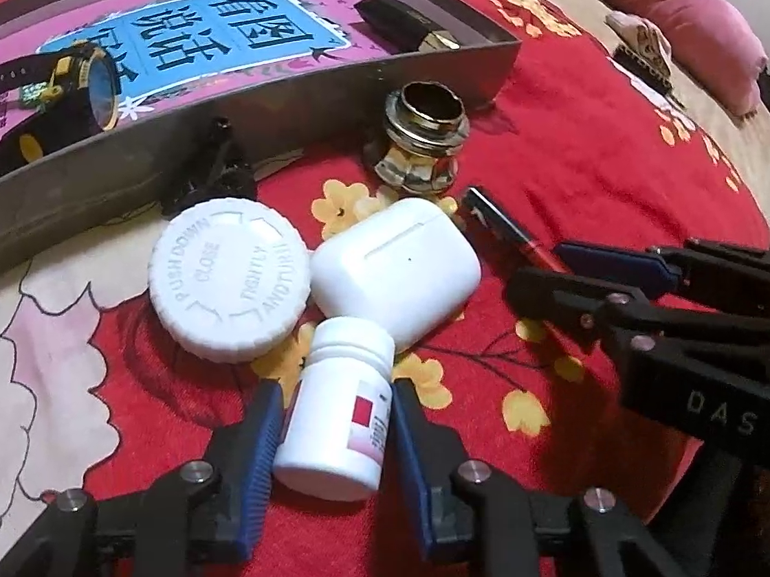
Q: Compared to 10 mm, is the white pill bottle wider? Reply YES or NO.
A: YES.
Q: Which one is deeper in the image, the shallow grey box or the white pill bottle? Tell me briefly.
A: The shallow grey box is further.
